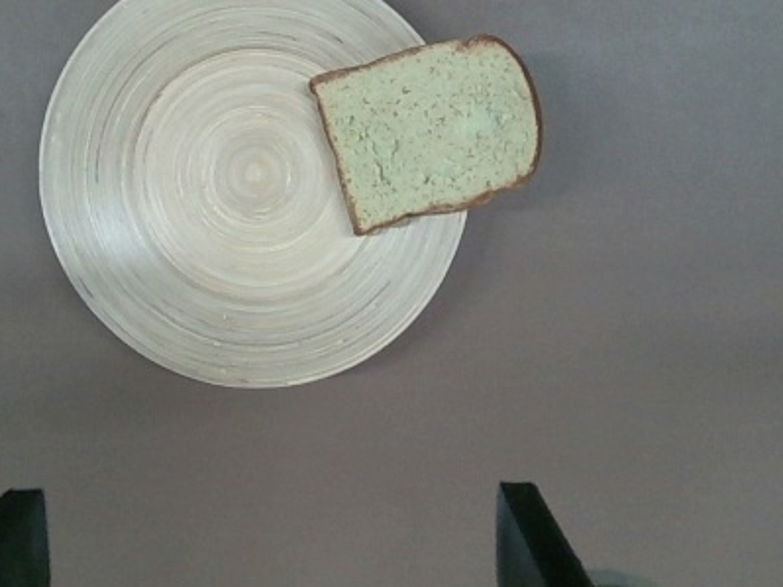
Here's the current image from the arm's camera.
| L/R of the plate at pixel <193, 205> w.r.t. gripper | Left |
| L/R of the bread at pixel <432, 126> w.r.t. gripper | Right |
| Vertical TCP aim correction toward the plate at pixel <193, 205> (wrist cam) | Up |
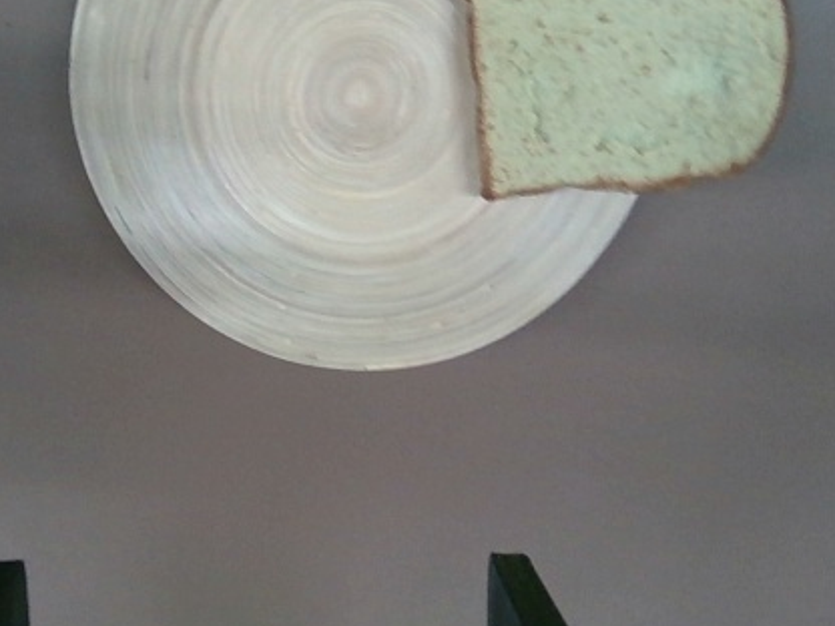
| L/R of the bread at pixel <633, 73> w.r.t. gripper | Right |
| Vertical TCP aim correction toward the bread at pixel <633, 73> (wrist cam) | Up |
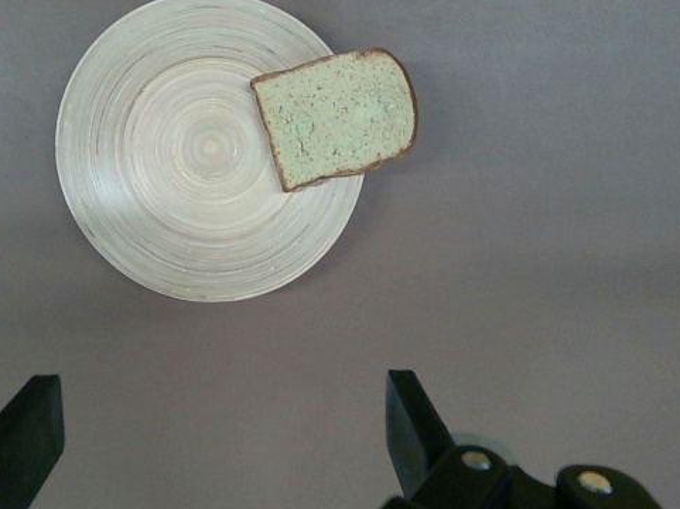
| L/R of the bread at pixel <340, 112> w.r.t. gripper | Right |
| Vertical TCP aim correction toward the bread at pixel <340, 112> (wrist cam) | Up |
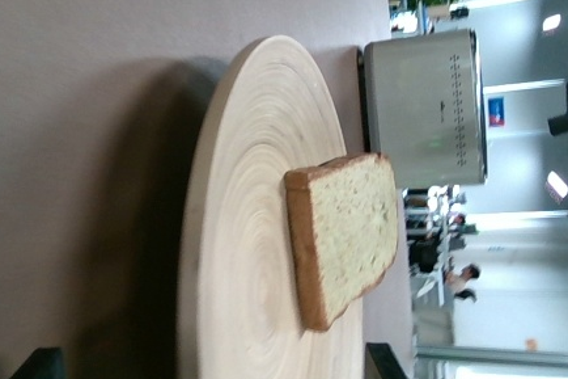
| L/R of the bread at pixel <342, 202> w.r.t. gripper | Right |
| Vertical TCP aim correction toward the bread at pixel <342, 202> (wrist cam) | Up |
